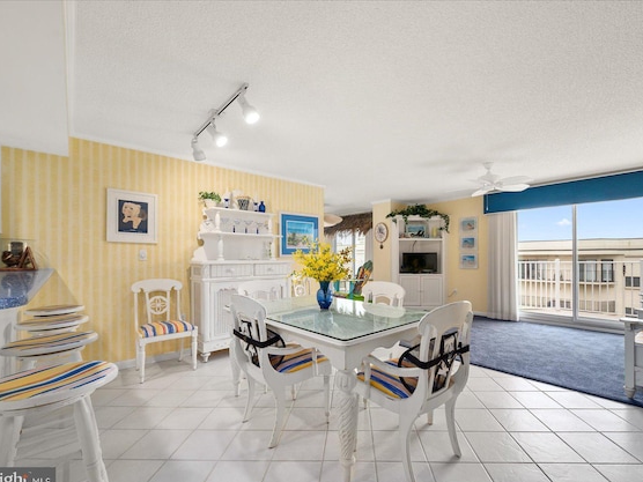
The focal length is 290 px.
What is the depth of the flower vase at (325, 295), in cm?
228.5
